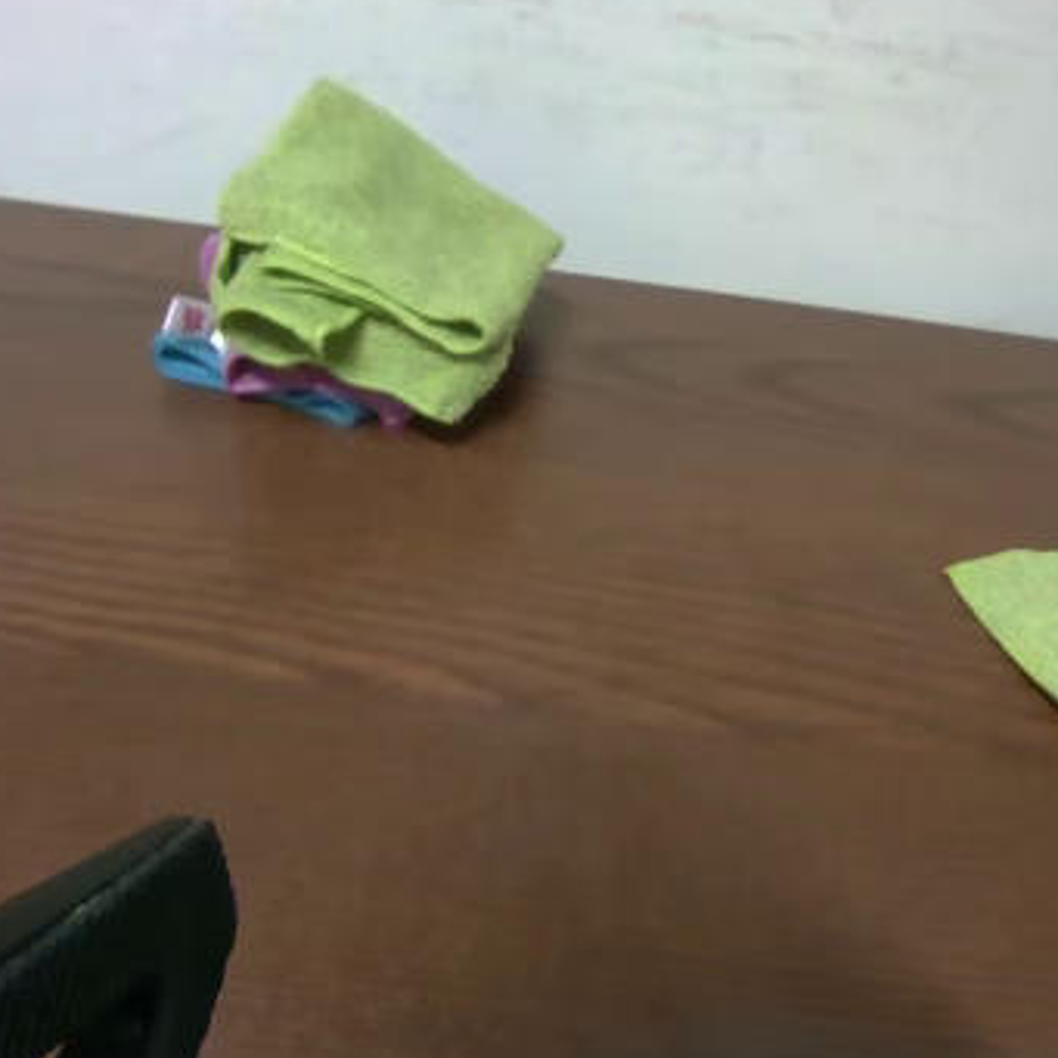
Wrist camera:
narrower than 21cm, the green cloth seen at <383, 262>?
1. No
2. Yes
2
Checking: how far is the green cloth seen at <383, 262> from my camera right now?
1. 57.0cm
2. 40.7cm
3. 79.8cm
2
